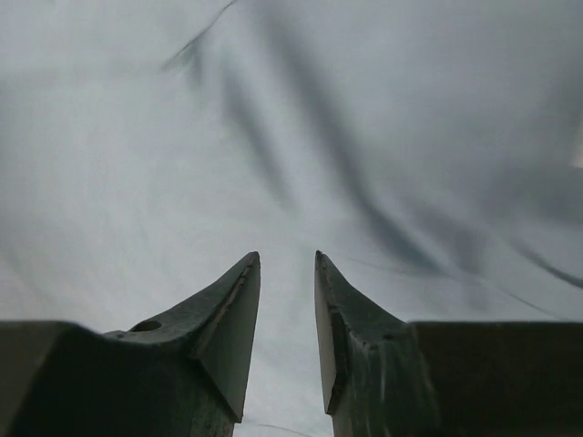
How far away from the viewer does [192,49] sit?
0.699 feet

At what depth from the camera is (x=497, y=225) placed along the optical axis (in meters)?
0.189

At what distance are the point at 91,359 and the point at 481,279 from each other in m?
0.208

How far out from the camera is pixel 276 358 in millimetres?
278

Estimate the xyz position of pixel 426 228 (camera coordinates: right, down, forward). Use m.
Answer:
(0.072, 0.007, 0.202)

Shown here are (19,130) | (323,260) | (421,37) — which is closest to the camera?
(323,260)

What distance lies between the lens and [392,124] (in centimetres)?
19.0

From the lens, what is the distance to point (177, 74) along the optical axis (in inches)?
8.78

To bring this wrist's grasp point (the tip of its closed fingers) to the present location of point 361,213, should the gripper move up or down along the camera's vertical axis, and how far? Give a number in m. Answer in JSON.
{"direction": "up", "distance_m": 0.020}

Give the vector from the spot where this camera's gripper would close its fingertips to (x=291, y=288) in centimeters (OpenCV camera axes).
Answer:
(0.0, 3.1, 10.0)

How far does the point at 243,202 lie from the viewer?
9.41 inches

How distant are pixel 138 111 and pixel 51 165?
0.112 m

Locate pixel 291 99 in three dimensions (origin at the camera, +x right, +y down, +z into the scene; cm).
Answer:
(-0.4, -6.6, 20.2)

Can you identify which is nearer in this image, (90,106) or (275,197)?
(275,197)

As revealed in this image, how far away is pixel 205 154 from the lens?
0.774ft

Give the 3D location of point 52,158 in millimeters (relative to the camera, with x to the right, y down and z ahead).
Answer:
(-203, -47, 291)

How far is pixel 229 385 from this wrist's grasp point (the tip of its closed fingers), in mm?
69

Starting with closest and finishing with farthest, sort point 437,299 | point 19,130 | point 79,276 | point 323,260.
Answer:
point 323,260 < point 437,299 < point 19,130 < point 79,276

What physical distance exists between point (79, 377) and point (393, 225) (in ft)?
0.624

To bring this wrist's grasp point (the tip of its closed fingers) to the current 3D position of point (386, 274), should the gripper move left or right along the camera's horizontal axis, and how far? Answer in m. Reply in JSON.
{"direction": "right", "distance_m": 0.059}

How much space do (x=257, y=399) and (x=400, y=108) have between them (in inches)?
10.15

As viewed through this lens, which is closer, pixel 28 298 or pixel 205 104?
pixel 205 104

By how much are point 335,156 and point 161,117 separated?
122 millimetres

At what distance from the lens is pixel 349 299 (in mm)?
93

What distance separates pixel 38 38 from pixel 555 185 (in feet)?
1.114

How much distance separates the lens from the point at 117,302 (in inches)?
12.79
